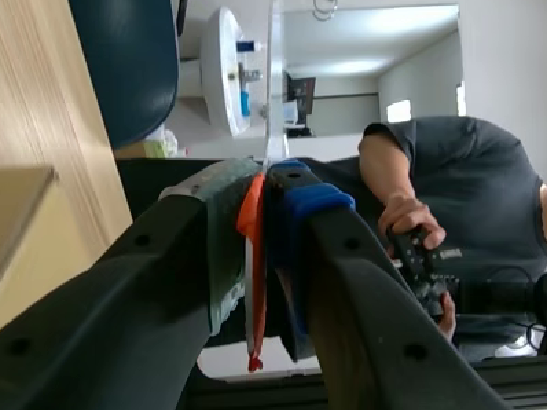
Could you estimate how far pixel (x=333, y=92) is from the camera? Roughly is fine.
3.1 m
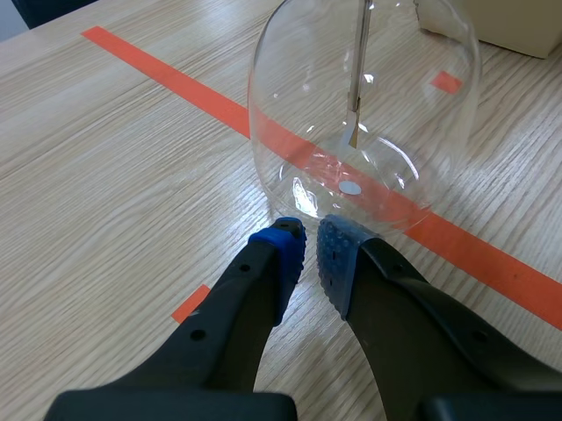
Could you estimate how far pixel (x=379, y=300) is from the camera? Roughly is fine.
0.1 m
